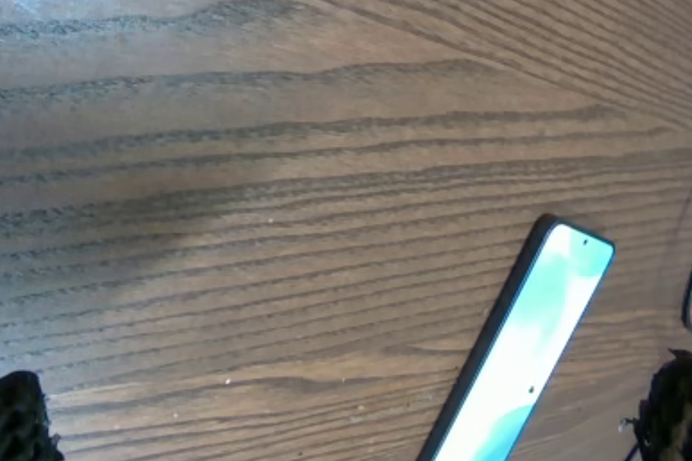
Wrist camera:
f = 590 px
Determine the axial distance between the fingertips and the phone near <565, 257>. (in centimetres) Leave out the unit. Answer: 17.1
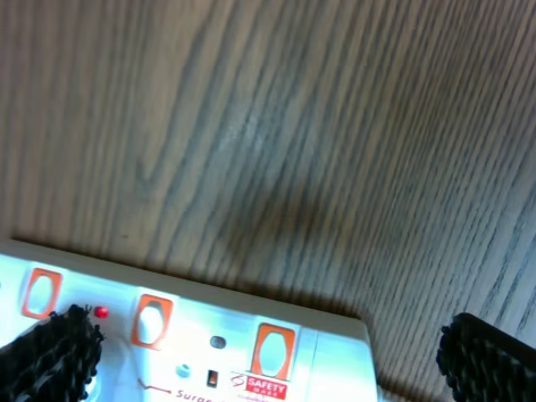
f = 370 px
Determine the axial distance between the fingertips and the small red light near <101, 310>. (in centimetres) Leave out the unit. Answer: 5.3
